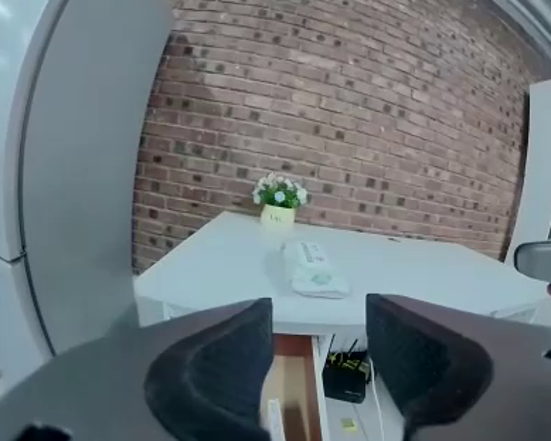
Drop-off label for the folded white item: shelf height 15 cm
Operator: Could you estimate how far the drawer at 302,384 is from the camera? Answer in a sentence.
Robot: The distance from the camera to the drawer at 302,384 is 16.8 inches.
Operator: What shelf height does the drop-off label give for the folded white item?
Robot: 15 cm
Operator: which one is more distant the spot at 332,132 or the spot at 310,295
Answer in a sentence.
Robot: Looking at the spot at 332,132 and the spot at 310,295, the one further back is the spot at 332,132.
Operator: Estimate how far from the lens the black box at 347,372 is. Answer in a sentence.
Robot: From the lens, the black box at 347,372 is about 37.4 inches away.
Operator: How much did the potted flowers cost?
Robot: Can't tell from the photo.
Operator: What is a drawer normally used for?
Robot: Storing things.
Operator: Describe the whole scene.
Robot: A white table stands in front of a brick wall, with a pot of white flowers and a folded white item on top. Below the tabletop is an open drawer, with a black device and cables beside it. A tall grey appliance or cabinet is on the left, and dark gripper fingers are in the foreground.
